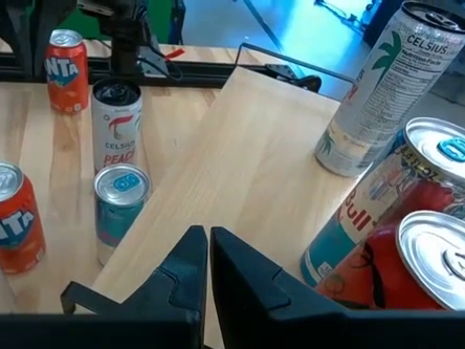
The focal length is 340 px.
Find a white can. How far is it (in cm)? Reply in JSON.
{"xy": [115, 93], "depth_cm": 37.8}
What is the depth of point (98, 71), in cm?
67.2
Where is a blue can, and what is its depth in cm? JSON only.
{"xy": [119, 181], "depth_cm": 31.9}
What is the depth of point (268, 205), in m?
0.31
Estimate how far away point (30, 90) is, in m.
0.61
